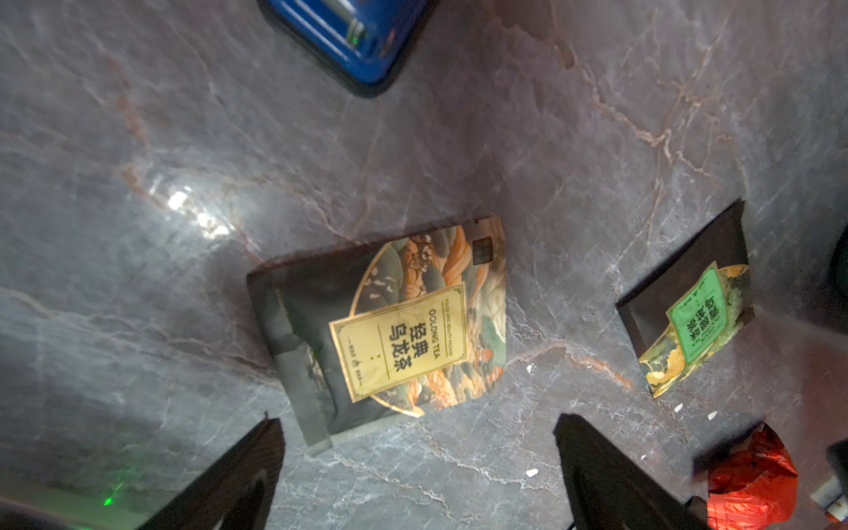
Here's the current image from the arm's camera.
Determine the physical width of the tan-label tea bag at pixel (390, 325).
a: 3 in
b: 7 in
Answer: a
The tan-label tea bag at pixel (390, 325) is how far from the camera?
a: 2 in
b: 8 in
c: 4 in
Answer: c
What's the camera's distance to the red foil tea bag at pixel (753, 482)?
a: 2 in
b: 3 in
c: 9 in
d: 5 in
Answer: c
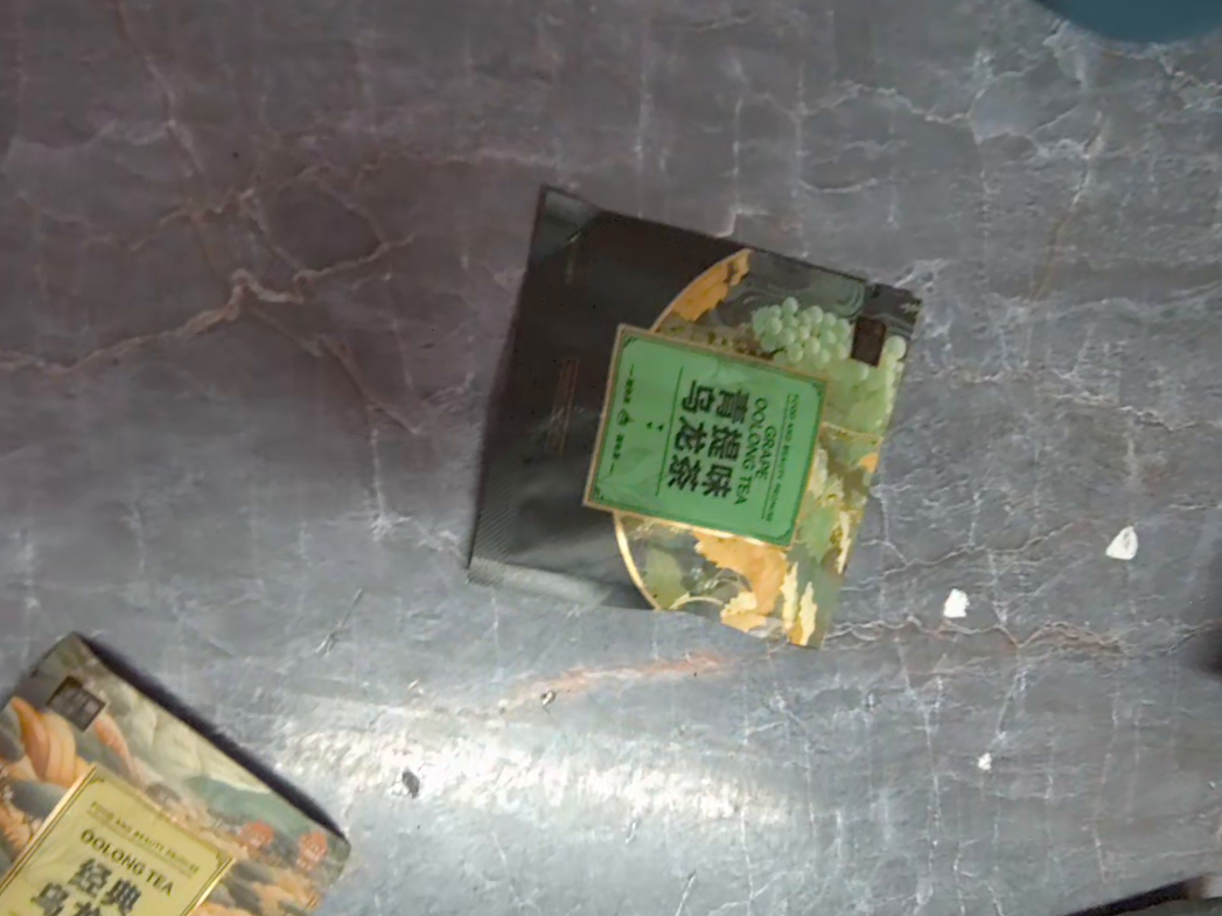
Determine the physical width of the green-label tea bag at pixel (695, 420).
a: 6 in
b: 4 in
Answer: b
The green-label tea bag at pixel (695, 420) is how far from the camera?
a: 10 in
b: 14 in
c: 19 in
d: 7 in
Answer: d
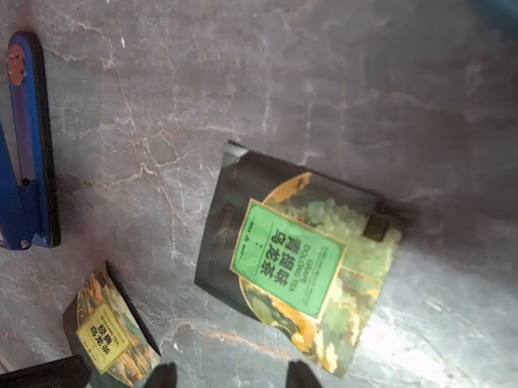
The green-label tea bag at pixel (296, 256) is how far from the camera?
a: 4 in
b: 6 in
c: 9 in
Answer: b
